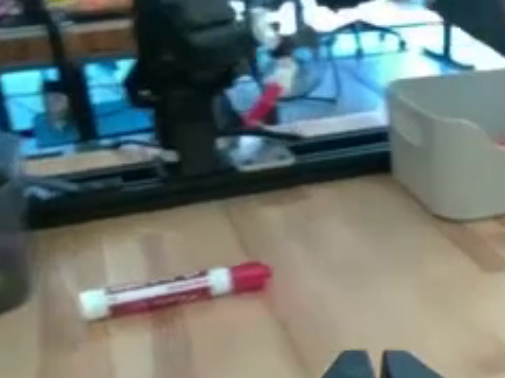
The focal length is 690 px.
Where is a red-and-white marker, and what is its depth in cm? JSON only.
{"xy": [143, 296], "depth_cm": 43.0}
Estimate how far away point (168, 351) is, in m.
0.40
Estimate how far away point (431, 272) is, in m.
0.46
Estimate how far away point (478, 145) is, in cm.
49.2
